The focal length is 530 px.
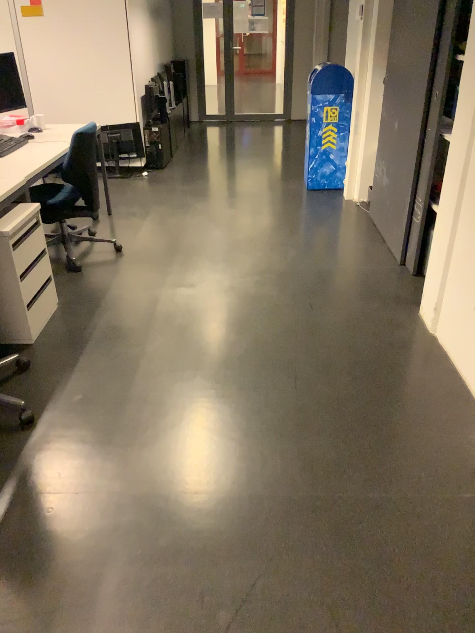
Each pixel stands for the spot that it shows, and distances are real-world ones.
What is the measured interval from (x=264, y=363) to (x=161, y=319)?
71cm

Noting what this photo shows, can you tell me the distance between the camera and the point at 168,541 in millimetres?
1670

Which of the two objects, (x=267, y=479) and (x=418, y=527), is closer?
(x=418, y=527)

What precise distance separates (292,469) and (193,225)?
267 cm

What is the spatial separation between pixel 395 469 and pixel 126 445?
1.02 m

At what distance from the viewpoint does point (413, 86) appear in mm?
3229

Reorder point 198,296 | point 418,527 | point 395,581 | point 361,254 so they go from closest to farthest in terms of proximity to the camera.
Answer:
1. point 395,581
2. point 418,527
3. point 198,296
4. point 361,254

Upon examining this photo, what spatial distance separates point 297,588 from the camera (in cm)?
153

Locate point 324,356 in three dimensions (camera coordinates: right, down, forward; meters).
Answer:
(0.43, 0.23, 2.58)

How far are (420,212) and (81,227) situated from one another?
247 cm

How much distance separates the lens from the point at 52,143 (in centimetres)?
359

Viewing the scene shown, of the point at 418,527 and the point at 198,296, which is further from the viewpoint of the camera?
the point at 198,296

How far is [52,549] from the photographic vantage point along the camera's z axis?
5.41ft

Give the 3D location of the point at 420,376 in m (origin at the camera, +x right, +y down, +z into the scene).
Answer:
(0.85, 0.31, 2.42)

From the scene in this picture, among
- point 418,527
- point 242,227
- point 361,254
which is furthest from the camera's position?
point 242,227

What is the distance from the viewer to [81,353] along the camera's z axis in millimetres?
2621

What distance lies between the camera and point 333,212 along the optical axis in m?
4.45

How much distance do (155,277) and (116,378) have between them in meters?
1.09

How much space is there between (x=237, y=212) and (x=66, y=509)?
312 centimetres

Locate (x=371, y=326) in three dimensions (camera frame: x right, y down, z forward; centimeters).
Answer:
(72, 9, 282)

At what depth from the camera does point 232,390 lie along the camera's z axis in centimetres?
235

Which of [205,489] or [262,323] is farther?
[262,323]

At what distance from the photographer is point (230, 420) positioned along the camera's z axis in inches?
85.7
